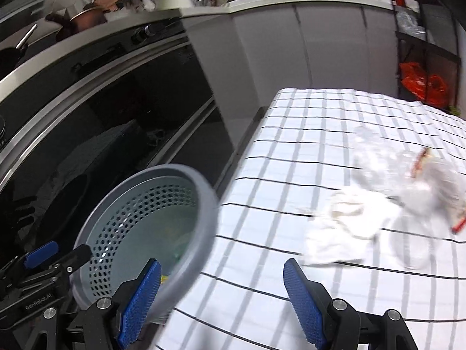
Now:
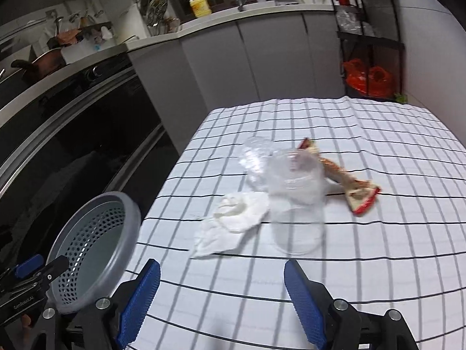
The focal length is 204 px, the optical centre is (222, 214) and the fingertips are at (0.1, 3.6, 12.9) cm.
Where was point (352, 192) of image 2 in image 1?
[452, 208]
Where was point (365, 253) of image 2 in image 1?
[460, 273]
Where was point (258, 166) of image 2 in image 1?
[373, 162]
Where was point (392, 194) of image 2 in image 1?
out of view
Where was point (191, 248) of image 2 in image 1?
[303, 252]
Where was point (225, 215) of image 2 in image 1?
[345, 215]
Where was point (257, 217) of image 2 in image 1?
[379, 223]
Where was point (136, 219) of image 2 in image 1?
[213, 203]
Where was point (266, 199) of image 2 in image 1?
[386, 202]
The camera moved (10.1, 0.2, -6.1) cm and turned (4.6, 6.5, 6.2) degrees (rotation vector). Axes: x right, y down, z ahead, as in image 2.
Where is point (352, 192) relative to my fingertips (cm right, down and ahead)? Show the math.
Same point in image 1: (452, 208)
Lens distortion: too large to triangulate
Depth by eye ≈ 20.0 cm
Right of the camera ≈ 15.1 cm
Down from the camera ≈ -2.6 cm
Offset = (right, down, depth) − fingertips = (15.1, -2.6, 20.0) − (0.1, 3.6, 12.9) = (15.0, -6.2, 7.1) cm
Between the fingers? no
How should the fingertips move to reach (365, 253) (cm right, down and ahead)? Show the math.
Same point in image 1: (460, 273)
Lens distortion: too large to triangulate
Depth by eye ≈ 17.7 cm
Right of the camera ≈ 15.3 cm
Down from the camera ≈ 4.2 cm
Offset = (right, down, depth) − fingertips = (15.3, 4.2, 17.7) − (0.1, 3.6, 12.9) = (15.2, 0.6, 4.8) cm
Between the fingers? no
